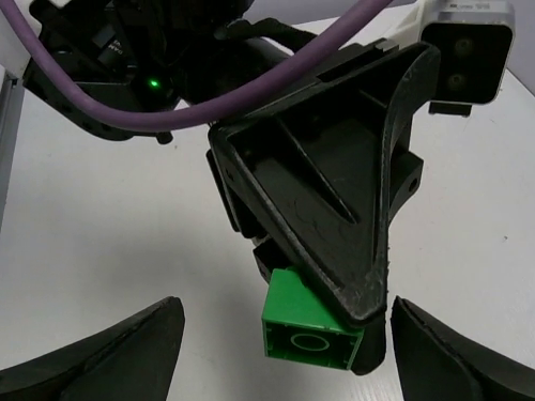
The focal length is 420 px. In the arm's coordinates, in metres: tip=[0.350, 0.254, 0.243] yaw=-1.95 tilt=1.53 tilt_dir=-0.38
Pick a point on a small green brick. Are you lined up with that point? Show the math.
Small green brick: pixel (302, 333)
Spot straight below the gripper: (286, 308)
Gap right in the picture ≈ 0.006 m
Gap up in the picture ≈ -0.015 m
Picture right, in the arm's axes = (cos(yaw), sin(yaw)) = (cos(-1.95), sin(-1.95)) = (-0.370, -0.929)
Picture up, in the arm's axes = (-sin(yaw), cos(yaw)) = (0.929, -0.370)
Move = gap right × picture right + gap up × picture up = 0.006 × (-0.370, -0.929) + (-0.015) × (0.929, -0.370) = (-0.016, 0.000) m
New position = tip + move = (0.350, 0.254) + (-0.016, 0.000) = (0.334, 0.254) m
Length of the move = √((-0.016)² + 0.000²) = 0.016 m
Lined up (within 0.02 m)? 0.016 < 0.02, so yes
